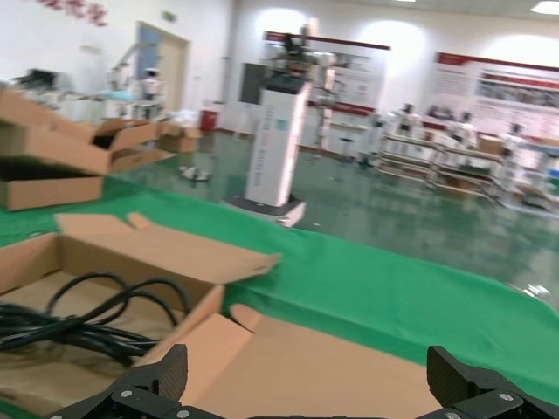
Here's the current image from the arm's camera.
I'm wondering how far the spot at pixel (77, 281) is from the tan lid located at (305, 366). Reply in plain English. 0.26 m
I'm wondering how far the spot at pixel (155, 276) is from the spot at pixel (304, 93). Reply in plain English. 2.29 m
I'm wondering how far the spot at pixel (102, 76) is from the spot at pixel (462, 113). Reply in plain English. 5.91 m
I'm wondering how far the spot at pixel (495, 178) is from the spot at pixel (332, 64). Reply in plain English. 4.53 m
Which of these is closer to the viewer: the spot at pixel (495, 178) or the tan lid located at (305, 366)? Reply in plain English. That's the tan lid located at (305, 366).
